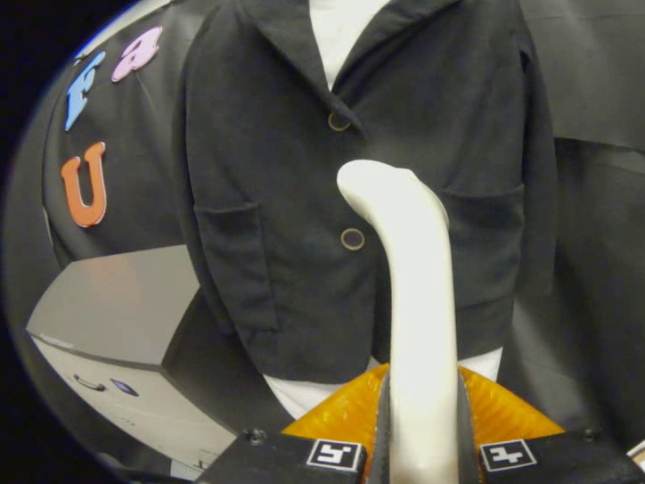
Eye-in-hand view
- What's the as-the-crow-flies distance from the dark jacket at <279, 196> to the garment steamer at <412, 303>? Roughly is fine.
- ~7 in
- Judging by depth only, is the garment steamer at <412, 303> nearer to the viewer than the dark jacket at <279, 196>?
- yes
- Which one is less deep in the scene, the patch pocket at <230, 258> or the spot at pixel <534, 346>?
- the patch pocket at <230, 258>
- How far does the spot at pixel <481, 242> lie from the point of view of this shot? Roughly is fine.
- ~10 in
- Depth of the spot at pixel <329, 159> from the viewer? Roughly is fine.
- ~10 in
